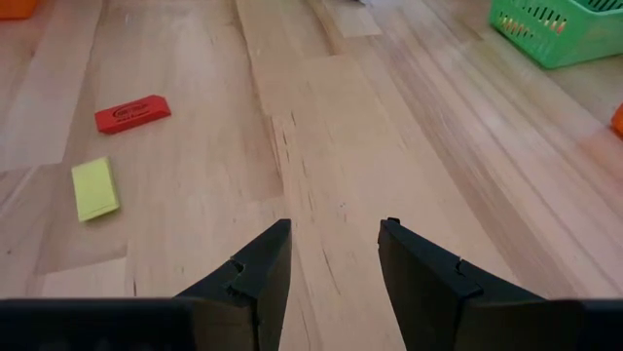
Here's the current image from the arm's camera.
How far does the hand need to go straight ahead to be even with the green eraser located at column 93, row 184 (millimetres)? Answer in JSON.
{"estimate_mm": 82}
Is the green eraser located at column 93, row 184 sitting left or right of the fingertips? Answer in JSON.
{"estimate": "left"}
